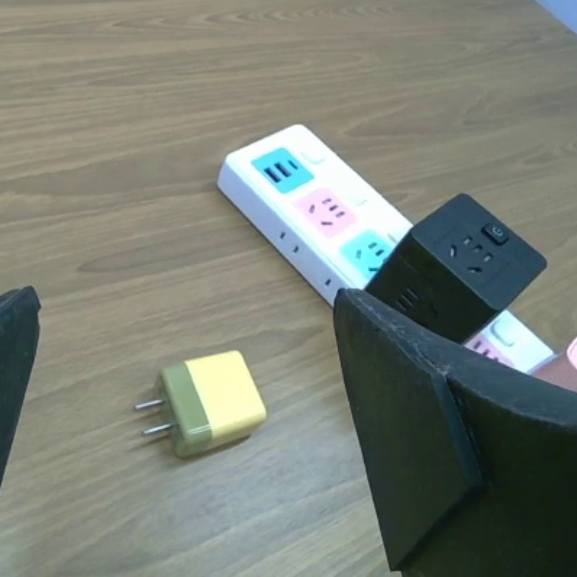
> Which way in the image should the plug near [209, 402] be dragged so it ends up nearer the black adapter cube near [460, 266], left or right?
right
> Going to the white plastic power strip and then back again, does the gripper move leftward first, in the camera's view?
no
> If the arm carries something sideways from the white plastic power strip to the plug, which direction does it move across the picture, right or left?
left
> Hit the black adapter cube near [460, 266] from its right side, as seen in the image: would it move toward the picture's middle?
yes
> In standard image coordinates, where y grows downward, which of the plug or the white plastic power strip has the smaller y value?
the white plastic power strip
